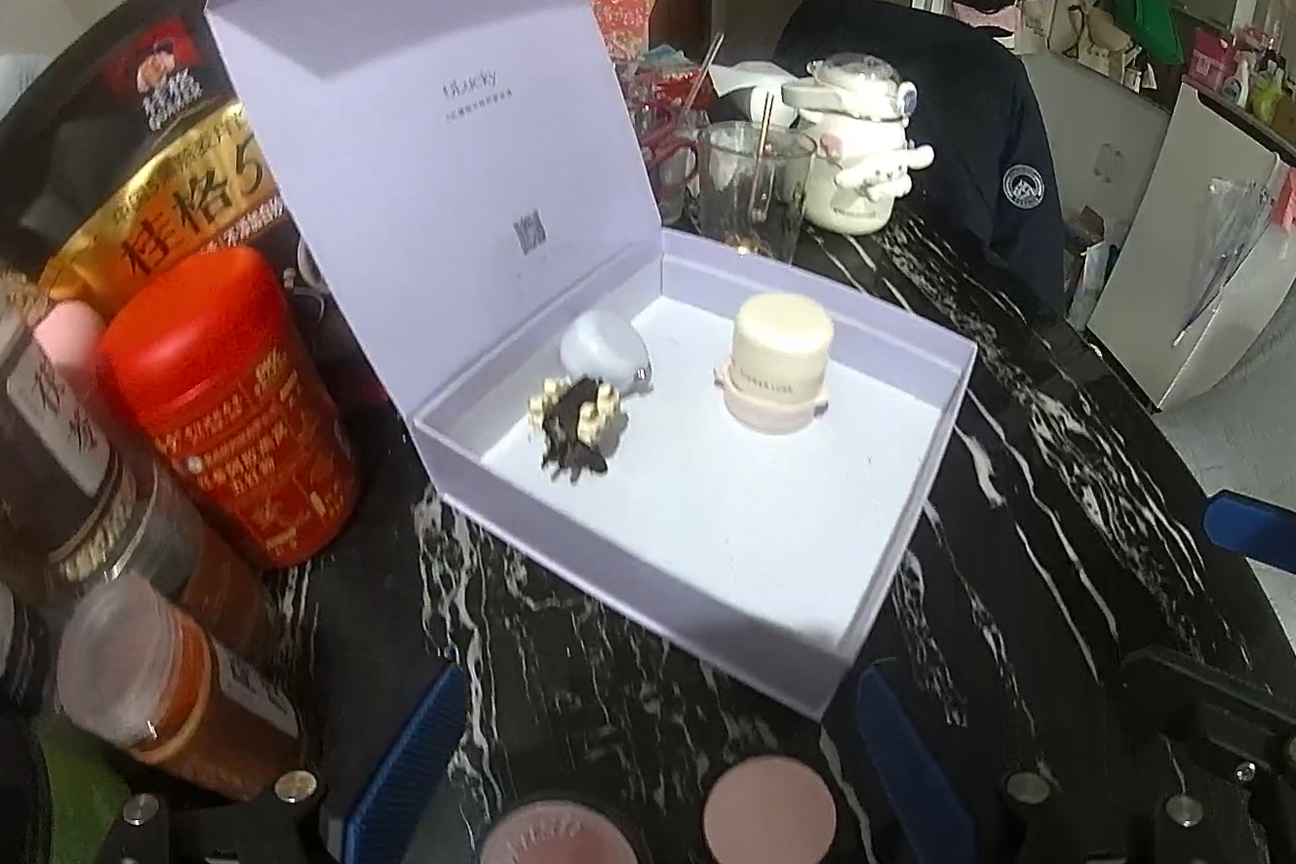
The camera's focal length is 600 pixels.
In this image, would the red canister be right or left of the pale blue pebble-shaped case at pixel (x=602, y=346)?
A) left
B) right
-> A) left
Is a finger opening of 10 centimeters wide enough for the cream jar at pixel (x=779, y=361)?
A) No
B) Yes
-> B) Yes
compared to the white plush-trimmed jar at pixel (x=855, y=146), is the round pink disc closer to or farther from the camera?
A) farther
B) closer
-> B) closer
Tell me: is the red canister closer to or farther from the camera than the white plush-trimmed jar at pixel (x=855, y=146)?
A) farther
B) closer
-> B) closer
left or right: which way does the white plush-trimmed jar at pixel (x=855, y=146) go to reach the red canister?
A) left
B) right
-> A) left
